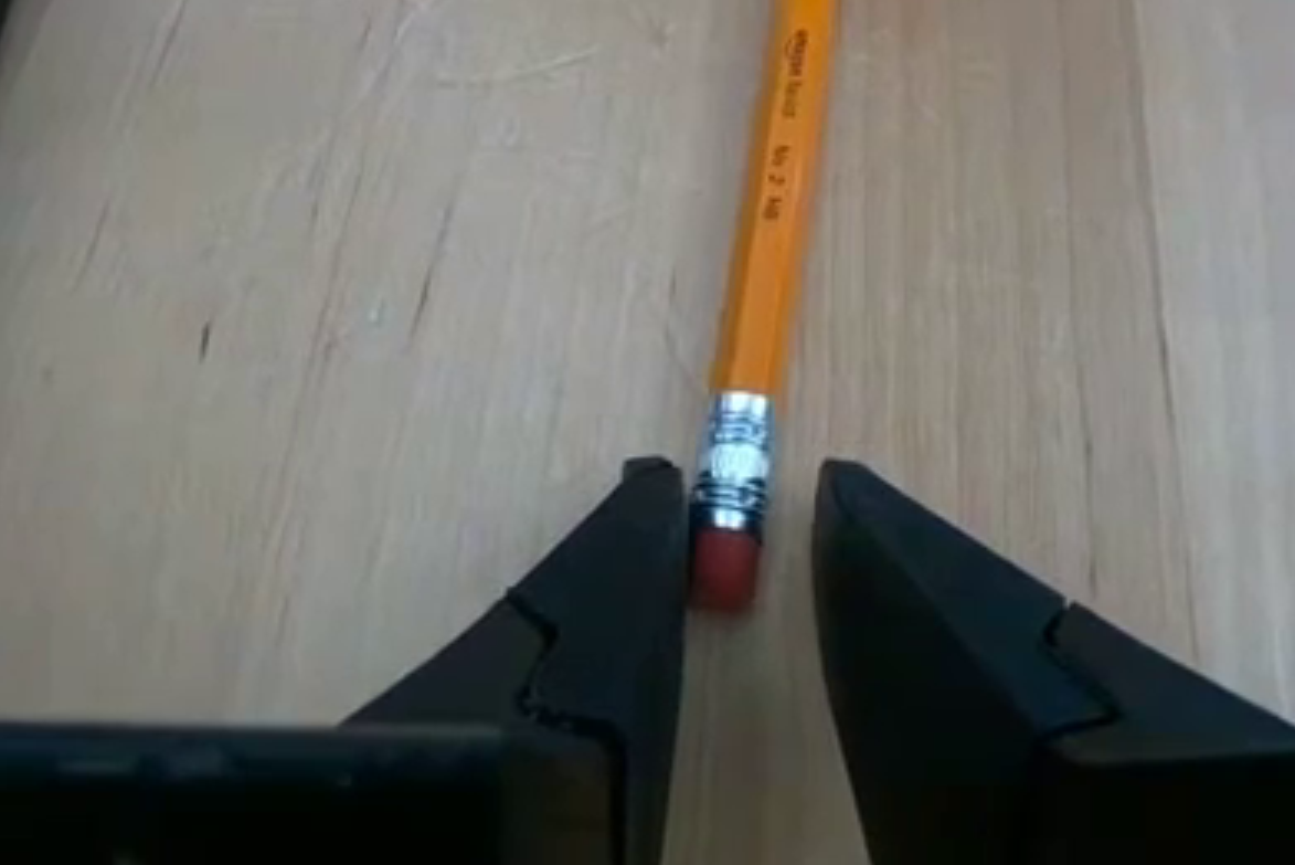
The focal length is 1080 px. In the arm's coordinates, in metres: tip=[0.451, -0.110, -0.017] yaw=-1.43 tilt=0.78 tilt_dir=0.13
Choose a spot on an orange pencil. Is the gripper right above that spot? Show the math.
Orange pencil: pixel (730, 551)
Where the gripper would land: (725, 518)
Offset right in the picture ≈ -0.001 m
Offset up in the picture ≈ -0.006 m
Picture right, in the arm's axes = (cos(yaw), sin(yaw)) = (cos(-1.43), sin(-1.43)) = (0.140, -0.990)
Picture up, in the arm's axes = (-sin(yaw), cos(yaw)) = (0.990, 0.140)
Move = offset right · picture right + offset up · picture up = -0.001 · (0.140, -0.990) + (-0.006) · (0.990, 0.140) = (-0.006, 0.000) m
Target = tip + move = (0.451, -0.110) + (-0.006, 0.000) = (0.445, -0.110) m
Length of the move = √((-0.006)² + 0.000²) = 0.006 m
Lined up (within 0.02 m)? 0.006 < 0.02, so yes
